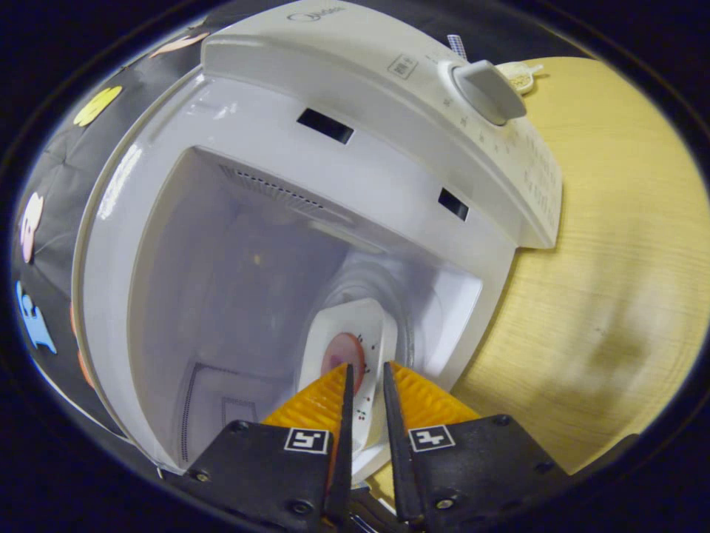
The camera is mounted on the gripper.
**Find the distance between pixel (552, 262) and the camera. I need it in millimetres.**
I'd say 131 millimetres.

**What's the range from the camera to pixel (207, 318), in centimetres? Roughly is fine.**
Maybe 30 centimetres.

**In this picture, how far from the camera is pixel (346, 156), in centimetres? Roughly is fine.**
The depth is 9 centimetres.

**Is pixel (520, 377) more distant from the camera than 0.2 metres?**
no

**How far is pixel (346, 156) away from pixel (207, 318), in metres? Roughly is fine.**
Approximately 0.34 metres.

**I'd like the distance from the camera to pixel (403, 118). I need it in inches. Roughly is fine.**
Its depth is about 3 inches.

